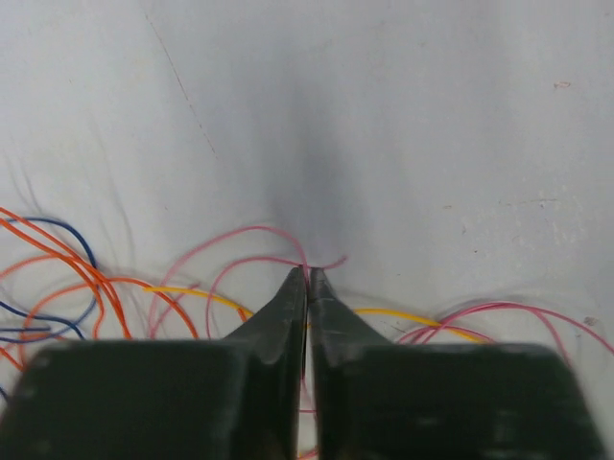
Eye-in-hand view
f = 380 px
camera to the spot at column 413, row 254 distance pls 15 cm from the camera.
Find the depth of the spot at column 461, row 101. Maybe 14 cm.
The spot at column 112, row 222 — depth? Depth: 18 cm.
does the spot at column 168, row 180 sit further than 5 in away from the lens Yes.
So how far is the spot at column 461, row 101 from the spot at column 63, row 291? I'd say 21 cm.
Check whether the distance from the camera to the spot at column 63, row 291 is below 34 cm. Yes.
